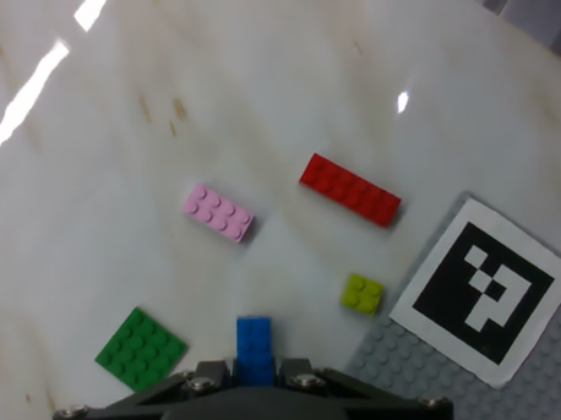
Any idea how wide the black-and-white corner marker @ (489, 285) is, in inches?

2.6 in

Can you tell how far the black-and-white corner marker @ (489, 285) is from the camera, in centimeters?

27.1 cm

